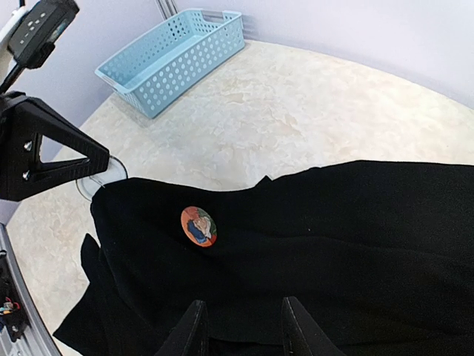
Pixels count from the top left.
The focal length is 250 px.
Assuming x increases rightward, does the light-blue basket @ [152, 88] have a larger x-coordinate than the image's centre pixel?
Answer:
No
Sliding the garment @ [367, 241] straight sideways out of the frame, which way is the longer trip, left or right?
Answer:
Left
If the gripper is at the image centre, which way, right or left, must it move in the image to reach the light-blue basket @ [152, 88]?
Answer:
Left
